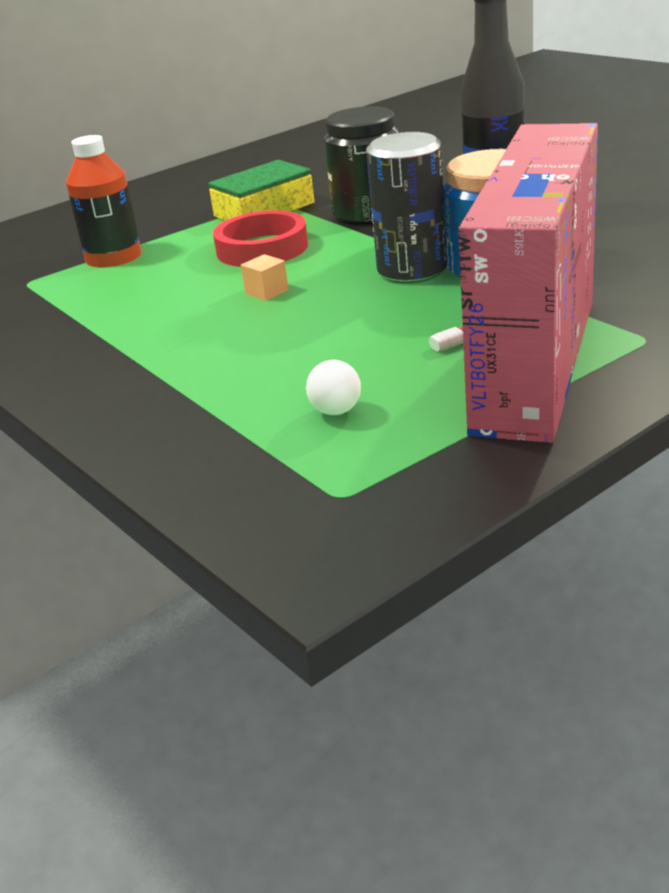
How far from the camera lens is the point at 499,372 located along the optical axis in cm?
68.0

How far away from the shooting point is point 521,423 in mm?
696

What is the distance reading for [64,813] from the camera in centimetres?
132.6

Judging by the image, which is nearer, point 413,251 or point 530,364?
point 530,364

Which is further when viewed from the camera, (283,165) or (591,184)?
(283,165)

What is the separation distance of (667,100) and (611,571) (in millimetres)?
698

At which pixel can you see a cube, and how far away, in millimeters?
(265, 277), 941 millimeters

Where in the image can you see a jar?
[352, 159]

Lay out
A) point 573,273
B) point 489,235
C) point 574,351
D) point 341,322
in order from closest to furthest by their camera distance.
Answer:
point 489,235 → point 573,273 → point 574,351 → point 341,322

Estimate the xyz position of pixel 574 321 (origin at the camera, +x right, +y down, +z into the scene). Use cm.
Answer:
(17.6, -9.1, 75.5)

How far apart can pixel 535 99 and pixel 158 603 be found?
3.112ft

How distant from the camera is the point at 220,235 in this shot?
1.042 metres

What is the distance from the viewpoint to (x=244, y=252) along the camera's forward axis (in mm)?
1017

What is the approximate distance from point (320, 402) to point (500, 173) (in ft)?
0.663

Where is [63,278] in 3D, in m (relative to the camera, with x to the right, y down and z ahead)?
(-0.276, -0.171, 1.051)

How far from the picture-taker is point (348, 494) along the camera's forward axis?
670mm

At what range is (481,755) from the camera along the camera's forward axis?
1.335 meters

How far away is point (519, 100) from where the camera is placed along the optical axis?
973mm

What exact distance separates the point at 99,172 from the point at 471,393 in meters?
0.518
